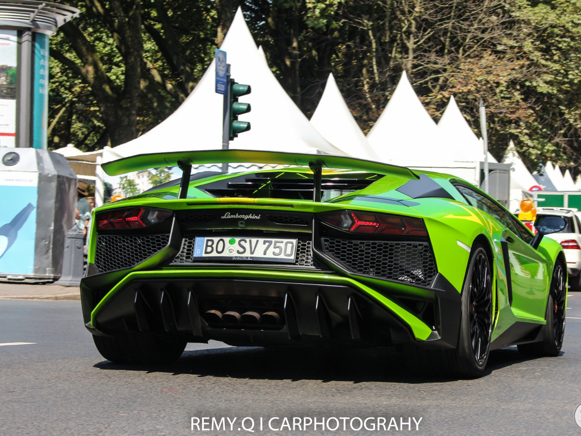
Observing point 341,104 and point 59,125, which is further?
point 59,125

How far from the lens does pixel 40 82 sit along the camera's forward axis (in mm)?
16833

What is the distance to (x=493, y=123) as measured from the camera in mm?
33031

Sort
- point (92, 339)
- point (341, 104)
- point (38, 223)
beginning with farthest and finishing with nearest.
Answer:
point (341, 104)
point (38, 223)
point (92, 339)

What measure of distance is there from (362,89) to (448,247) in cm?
2993

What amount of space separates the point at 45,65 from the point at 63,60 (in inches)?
371

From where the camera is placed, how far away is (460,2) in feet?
108

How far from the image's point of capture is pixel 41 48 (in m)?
16.8

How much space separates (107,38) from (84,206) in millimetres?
24398

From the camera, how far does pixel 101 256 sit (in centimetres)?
518

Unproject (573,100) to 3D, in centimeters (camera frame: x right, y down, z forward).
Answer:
(1131, -471, 3572)

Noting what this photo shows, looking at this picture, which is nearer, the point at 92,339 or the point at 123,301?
the point at 123,301

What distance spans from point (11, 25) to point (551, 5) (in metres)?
25.9

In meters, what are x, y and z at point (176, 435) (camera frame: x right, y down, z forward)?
(-0.46, 0.88, 3.66)

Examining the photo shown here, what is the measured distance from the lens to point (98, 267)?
5200 mm

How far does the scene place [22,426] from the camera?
12.5 ft

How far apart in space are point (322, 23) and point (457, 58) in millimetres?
6261

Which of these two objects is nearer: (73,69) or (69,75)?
(73,69)

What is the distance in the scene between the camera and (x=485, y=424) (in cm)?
400

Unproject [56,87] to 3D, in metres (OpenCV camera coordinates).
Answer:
(-10.20, -5.70, 39.34)

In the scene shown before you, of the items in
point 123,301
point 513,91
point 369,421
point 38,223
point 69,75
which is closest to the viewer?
point 369,421

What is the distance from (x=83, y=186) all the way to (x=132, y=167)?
1106cm

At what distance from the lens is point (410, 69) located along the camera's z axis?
3221 cm
